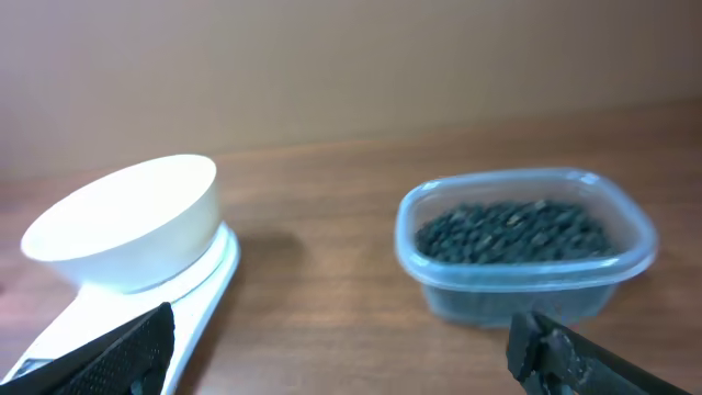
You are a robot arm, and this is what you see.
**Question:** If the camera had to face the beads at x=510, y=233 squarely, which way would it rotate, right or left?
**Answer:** Right

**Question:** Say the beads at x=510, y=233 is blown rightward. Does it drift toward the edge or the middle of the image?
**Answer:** The edge

